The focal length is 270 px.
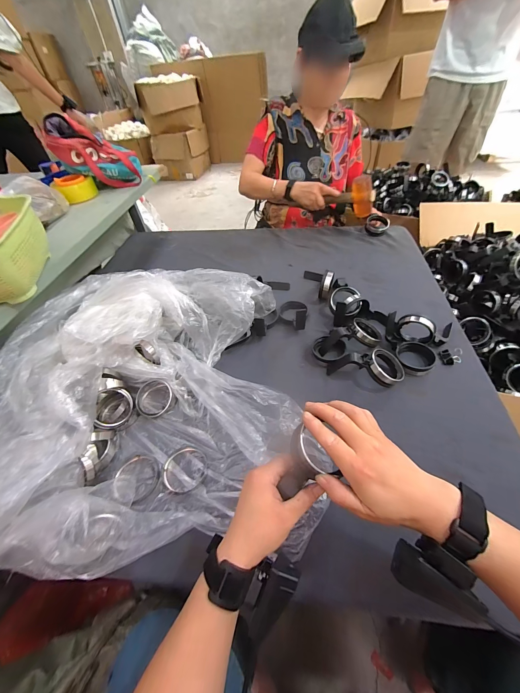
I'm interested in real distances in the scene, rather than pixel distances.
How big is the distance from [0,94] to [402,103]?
222.1cm

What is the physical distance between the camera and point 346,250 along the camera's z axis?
32.62 inches

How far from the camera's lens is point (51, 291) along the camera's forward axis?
23.49 inches

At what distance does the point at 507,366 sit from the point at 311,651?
2.643ft

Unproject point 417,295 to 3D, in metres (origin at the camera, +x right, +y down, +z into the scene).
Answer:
(0.387, -0.125, 0.675)

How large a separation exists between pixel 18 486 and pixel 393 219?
1377 mm

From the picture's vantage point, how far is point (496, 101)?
3.969 feet

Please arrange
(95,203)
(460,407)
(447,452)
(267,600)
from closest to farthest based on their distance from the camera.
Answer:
(267,600) → (447,452) → (460,407) → (95,203)

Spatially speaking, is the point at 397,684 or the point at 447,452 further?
the point at 397,684

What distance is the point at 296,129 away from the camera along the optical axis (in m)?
0.947

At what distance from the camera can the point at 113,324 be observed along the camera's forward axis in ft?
1.501

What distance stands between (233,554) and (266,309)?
42.9 centimetres

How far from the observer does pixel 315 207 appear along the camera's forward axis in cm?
89.9

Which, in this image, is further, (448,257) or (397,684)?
(448,257)

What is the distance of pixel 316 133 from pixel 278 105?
15.7 centimetres

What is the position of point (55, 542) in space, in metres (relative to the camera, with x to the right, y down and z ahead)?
(-0.244, 0.235, 0.328)

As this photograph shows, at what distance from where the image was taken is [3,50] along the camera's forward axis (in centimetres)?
127.7

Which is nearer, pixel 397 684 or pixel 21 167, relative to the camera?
pixel 397 684

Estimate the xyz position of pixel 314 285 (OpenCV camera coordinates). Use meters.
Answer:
(0.148, -0.166, 0.743)

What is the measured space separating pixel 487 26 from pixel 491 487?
1.680 metres

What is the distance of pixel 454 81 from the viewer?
1.205 metres

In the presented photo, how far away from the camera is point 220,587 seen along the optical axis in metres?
0.261

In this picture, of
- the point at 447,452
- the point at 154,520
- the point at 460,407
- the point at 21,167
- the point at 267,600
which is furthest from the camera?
the point at 21,167
